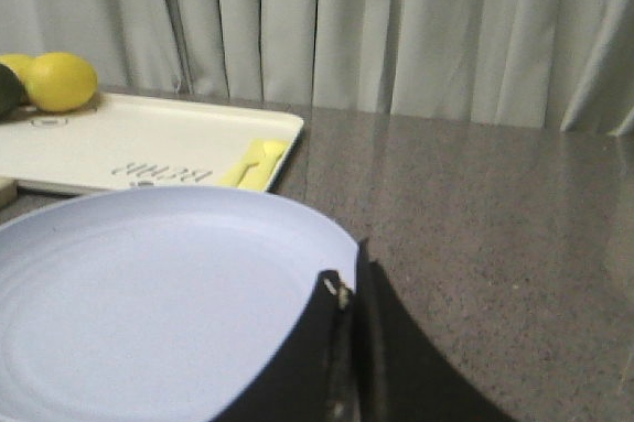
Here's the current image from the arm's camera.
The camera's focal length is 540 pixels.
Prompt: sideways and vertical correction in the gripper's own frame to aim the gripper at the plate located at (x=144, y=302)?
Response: Left 119 millimeters and down 118 millimeters

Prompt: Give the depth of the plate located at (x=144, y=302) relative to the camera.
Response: 318 millimeters

